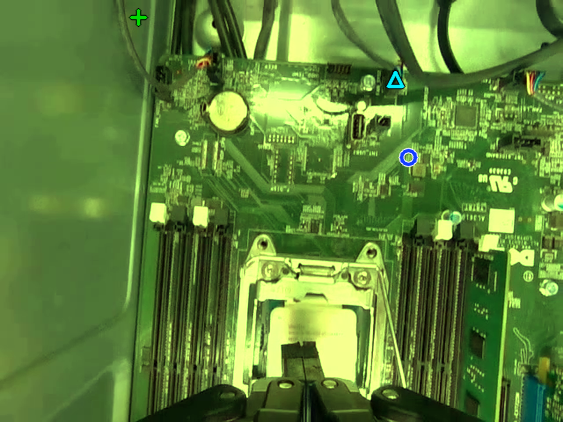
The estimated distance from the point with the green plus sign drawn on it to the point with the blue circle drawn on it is 149 mm.
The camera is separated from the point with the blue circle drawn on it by 180 mm.
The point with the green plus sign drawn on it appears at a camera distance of 163 mm.
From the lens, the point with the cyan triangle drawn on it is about 165 mm away.
